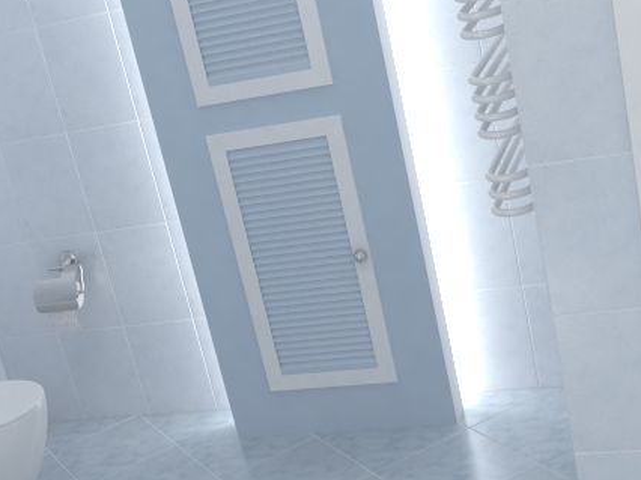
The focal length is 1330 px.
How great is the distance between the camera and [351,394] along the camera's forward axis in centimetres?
399

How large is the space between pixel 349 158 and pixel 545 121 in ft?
3.51

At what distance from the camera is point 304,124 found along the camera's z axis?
371cm

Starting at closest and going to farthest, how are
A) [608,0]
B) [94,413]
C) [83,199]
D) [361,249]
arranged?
[608,0] < [361,249] < [83,199] < [94,413]

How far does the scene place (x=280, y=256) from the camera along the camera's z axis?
3.88 metres

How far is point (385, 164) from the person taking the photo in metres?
3.70

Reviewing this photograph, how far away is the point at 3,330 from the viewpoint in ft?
14.7

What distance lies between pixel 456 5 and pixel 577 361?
1217 millimetres

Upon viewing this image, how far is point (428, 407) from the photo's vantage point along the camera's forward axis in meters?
3.94

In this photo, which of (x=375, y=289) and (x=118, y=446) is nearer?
(x=375, y=289)

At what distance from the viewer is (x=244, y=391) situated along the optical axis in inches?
161

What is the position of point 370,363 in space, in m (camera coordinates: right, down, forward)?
(0.15, 0.36, 3.92)

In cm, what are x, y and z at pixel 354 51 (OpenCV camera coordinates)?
(9, -49, 360)

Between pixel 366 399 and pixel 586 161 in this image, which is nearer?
pixel 586 161

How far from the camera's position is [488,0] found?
320cm

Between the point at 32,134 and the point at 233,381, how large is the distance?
100 cm

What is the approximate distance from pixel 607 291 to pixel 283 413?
151 cm

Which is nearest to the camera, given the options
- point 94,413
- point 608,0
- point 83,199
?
point 608,0

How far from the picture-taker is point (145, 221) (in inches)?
165

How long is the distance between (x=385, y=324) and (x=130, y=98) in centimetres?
103

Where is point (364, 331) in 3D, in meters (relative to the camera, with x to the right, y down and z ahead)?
(0.13, 0.27, 3.89)

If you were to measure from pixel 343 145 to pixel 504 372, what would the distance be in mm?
893

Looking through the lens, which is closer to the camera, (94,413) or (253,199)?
(253,199)
